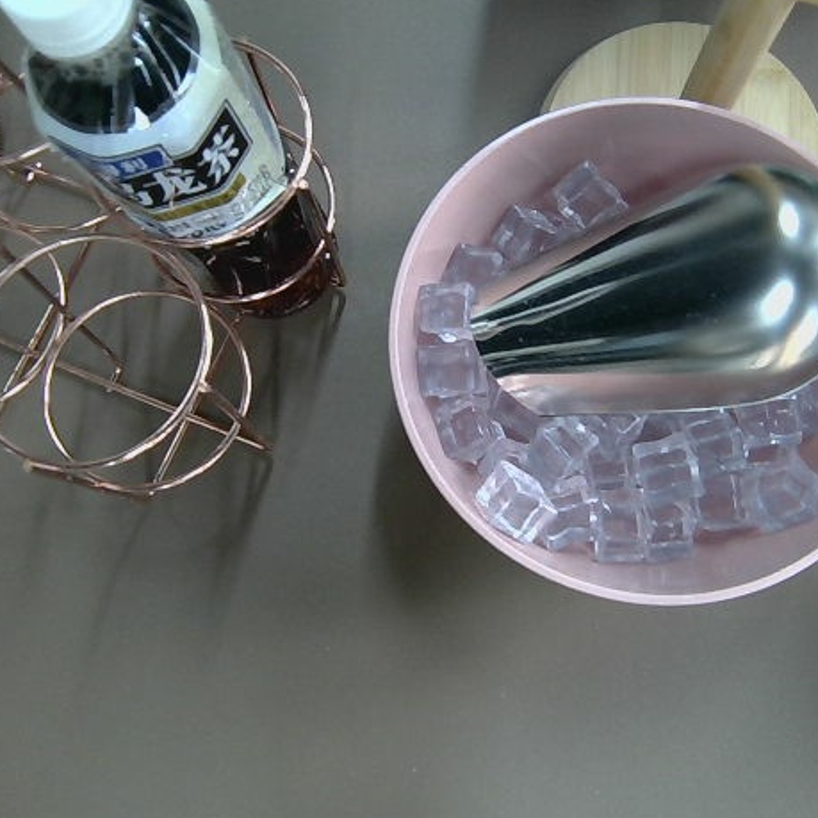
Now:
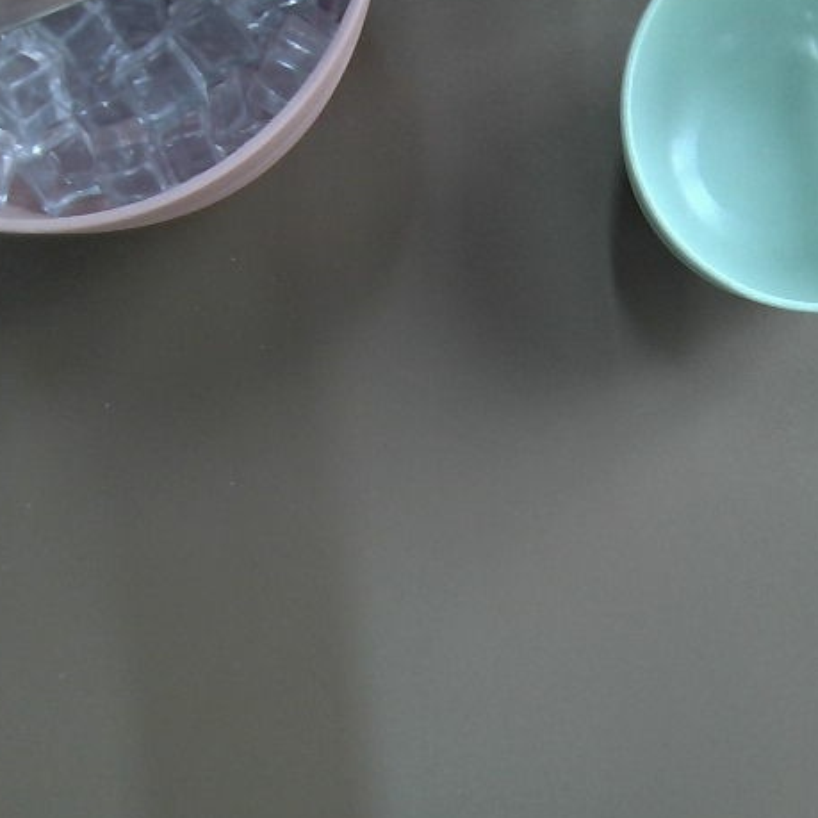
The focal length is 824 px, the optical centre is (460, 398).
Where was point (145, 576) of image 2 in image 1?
out of view
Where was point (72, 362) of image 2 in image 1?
[482, 651]
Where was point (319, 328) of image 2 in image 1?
[699, 671]
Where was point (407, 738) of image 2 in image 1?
out of view
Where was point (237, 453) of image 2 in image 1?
[609, 768]
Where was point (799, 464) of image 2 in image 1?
out of view
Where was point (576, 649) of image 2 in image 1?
out of view
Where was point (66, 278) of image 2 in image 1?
[493, 577]
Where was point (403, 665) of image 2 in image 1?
out of view
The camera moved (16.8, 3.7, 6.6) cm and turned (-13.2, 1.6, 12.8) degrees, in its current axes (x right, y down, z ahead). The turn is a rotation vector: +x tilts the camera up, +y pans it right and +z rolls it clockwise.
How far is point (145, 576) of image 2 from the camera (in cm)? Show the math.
In image 1: out of view, so can't triangulate
Depth ≈ 32.6 cm
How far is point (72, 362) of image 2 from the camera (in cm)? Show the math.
In image 1: (482, 651)
Lens distortion: small
With the camera's turn undone = (482, 651) rotated by (13.2, -1.6, -12.8) degrees = (491, 447)
Disparity in x = 491 - 72 = 419 px
Pixels from centre = 491 - 460 = 31 px
Depth = (focal length · move right - pixels from centre · move ahead) / disparity = (824 · 16.8 - 31 · 6.6) / 419 = (13843.2 - 204.6) / 419 = 13638.6 / 419 = 32.6 cm
